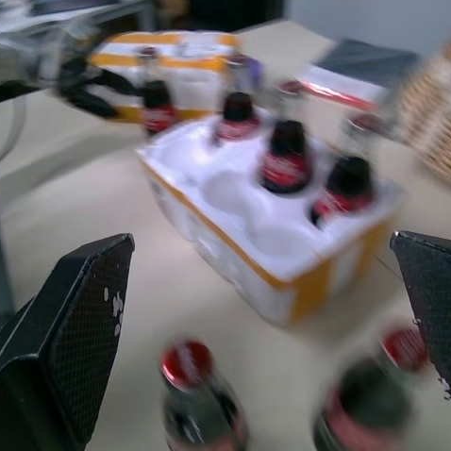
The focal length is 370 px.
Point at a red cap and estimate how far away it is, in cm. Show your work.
Pixel: (186, 365)
Edges: (161, 364), (212, 364)
Size in pixels = 212 - 161 = 51 px
True size: about 2.6 cm
Distance = focal length * true size / size in pixels = 370 * 2.6 / 51 = 18.9 cm
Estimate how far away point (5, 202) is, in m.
0.533
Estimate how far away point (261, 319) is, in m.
0.365
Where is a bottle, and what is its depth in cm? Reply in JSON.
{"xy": [205, 420], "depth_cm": 21.4}
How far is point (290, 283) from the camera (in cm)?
29.3
